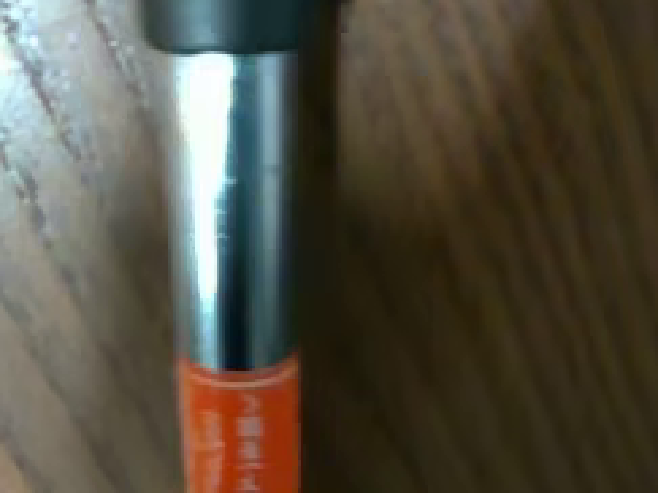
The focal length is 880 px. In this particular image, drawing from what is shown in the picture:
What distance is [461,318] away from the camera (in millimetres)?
80

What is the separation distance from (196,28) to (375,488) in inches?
1.93

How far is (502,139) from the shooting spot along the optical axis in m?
0.074

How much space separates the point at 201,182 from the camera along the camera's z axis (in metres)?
0.065

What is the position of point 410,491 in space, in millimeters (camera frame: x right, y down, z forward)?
(8, 25, 88)

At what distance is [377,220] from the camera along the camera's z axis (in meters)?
0.076

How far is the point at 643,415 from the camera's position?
0.086m

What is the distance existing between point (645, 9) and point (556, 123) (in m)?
0.011

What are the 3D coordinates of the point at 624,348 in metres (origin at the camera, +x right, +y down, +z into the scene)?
(0.027, 0.009, 0.083)

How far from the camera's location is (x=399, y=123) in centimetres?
7.2

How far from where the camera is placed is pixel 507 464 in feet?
0.286

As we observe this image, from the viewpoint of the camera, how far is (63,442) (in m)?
0.082

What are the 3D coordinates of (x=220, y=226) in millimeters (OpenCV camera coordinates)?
(-8, -1, 66)

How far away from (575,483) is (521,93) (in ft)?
0.134

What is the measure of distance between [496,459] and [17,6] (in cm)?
6.0

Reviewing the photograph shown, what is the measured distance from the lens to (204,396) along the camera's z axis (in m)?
0.070

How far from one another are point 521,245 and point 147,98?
3.4cm
